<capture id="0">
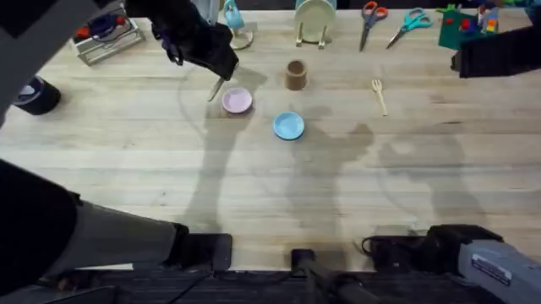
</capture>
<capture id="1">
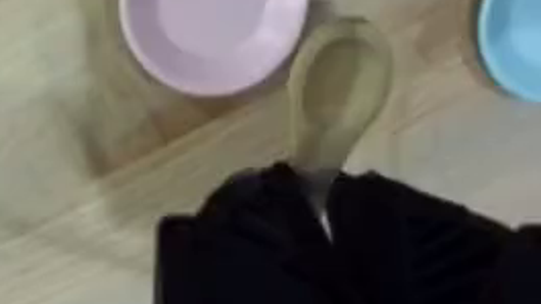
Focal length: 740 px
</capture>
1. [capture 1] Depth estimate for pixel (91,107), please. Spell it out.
Thirteen inches.
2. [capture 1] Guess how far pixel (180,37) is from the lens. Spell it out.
Twelve inches.
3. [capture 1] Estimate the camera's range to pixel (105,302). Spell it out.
Fourteen inches.
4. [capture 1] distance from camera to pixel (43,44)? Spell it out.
Twelve inches.
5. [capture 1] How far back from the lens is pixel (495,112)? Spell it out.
Fifteen inches.
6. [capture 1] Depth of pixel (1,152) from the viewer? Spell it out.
Thirteen inches.
